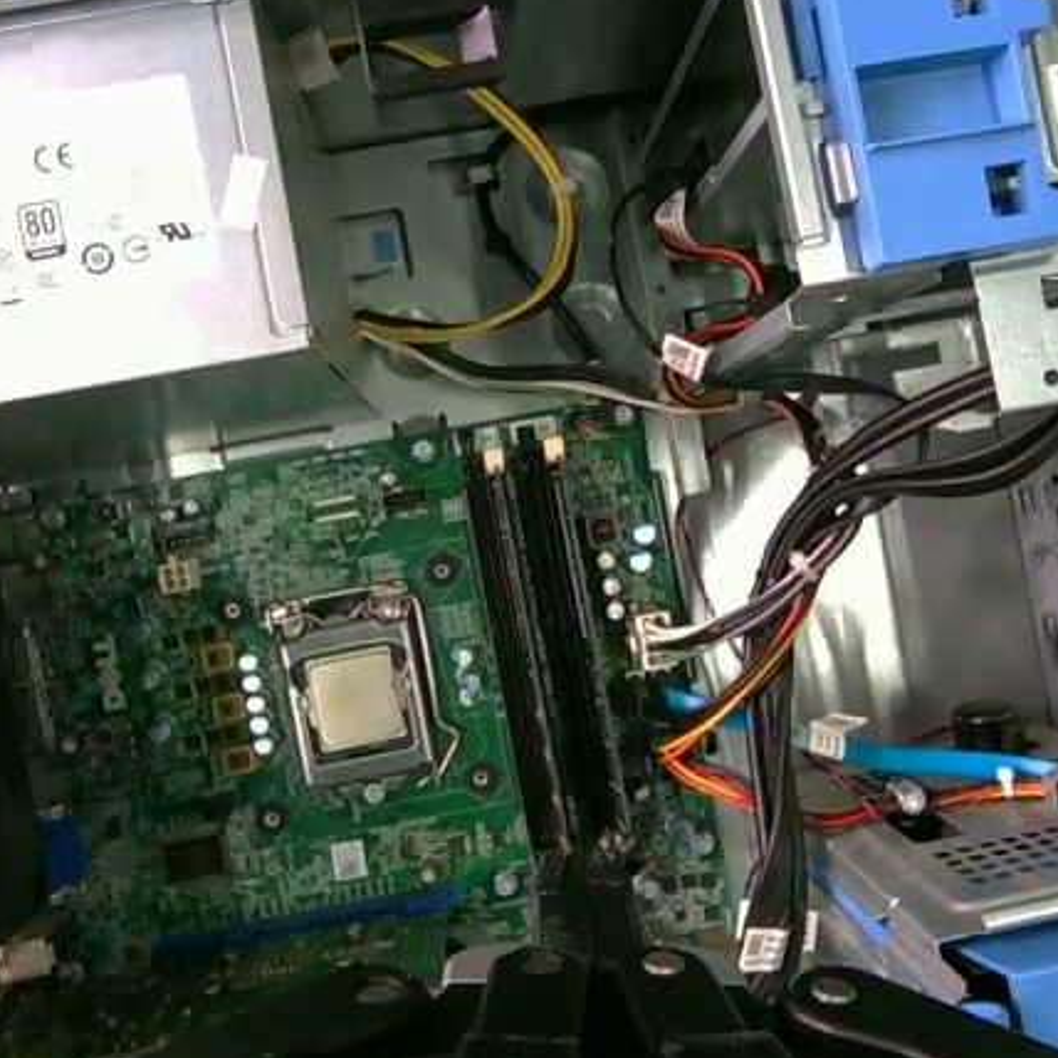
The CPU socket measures 5 cm across.
